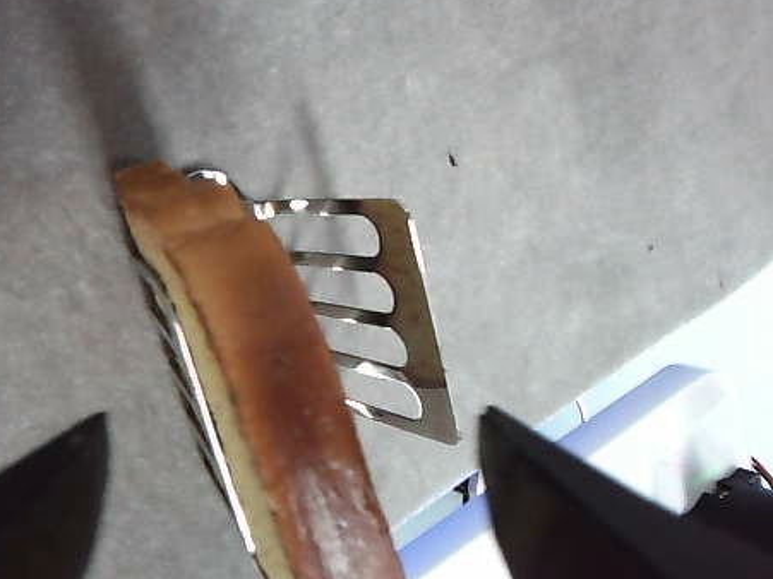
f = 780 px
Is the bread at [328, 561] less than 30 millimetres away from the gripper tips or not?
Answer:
Yes
